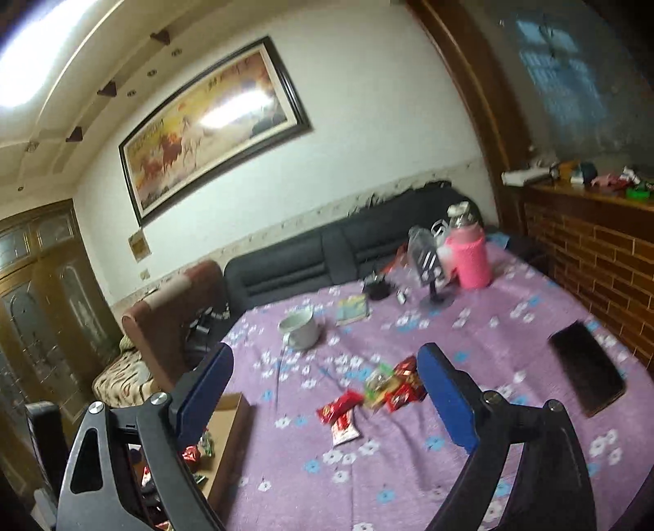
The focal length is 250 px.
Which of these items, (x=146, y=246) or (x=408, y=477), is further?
(x=146, y=246)

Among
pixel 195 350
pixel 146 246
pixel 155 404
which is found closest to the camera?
pixel 155 404

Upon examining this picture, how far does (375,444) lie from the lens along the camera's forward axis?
0.865 ft

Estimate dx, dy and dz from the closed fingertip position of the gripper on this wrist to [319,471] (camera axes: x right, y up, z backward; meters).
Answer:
(-0.009, -0.214, -0.118)

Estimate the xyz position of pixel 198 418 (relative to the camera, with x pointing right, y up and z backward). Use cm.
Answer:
(-4.6, -5.2, -7.1)

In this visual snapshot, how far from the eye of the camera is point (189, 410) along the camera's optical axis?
0.067 m

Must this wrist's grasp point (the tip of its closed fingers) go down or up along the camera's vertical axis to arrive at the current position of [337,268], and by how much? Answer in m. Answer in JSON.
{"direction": "up", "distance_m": 0.073}

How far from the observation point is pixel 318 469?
0.828ft

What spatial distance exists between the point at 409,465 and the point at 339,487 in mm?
86

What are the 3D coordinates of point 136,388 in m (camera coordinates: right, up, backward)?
(-1.415, -0.848, -1.335)

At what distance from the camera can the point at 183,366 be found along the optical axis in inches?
53.70

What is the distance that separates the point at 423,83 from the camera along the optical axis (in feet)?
4.467

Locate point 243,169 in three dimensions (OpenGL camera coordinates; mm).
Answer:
(-639, 819, -1756)

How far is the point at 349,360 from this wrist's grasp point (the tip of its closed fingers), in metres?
0.338

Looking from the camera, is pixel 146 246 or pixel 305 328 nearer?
pixel 305 328

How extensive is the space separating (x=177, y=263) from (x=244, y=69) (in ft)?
6.120

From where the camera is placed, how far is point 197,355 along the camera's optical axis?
1.349m

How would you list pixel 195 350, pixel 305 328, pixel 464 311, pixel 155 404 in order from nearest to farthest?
pixel 155 404
pixel 464 311
pixel 305 328
pixel 195 350

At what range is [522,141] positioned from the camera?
37.35 inches

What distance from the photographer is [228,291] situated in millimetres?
1791

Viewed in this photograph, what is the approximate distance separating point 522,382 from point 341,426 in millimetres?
259

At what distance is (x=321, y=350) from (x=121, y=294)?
319.8cm

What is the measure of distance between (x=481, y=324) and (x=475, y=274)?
132 millimetres

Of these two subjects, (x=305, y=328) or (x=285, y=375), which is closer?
(x=285, y=375)

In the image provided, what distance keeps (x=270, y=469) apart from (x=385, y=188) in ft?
5.712

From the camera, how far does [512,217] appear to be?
1290mm

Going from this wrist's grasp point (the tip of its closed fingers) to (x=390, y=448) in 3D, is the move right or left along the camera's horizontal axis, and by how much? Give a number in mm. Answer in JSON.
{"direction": "right", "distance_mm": 80}
